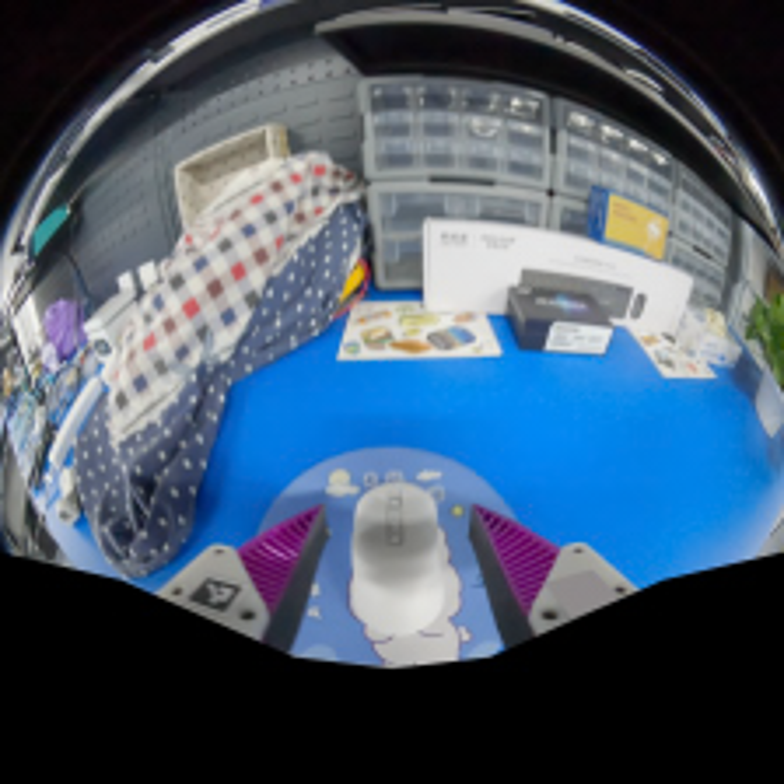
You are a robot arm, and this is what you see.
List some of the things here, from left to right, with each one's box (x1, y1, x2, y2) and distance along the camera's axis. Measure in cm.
navy polka dot cloth: [77, 203, 368, 578], 18.2 cm
checkered cloth: [108, 154, 360, 444], 29.4 cm
woven basket: [175, 122, 290, 231], 44.6 cm
blue mouse pad: [259, 448, 514, 665], 16.4 cm
sticker sheet: [340, 301, 500, 360], 42.5 cm
white computer mouse: [350, 483, 448, 637], 17.2 cm
clear plastic drawer cabinet: [368, 182, 550, 290], 40.6 cm
white box: [424, 220, 693, 336], 39.7 cm
black box: [508, 287, 612, 354], 34.6 cm
clear plastic drawer cabinet: [550, 196, 588, 238], 36.4 cm

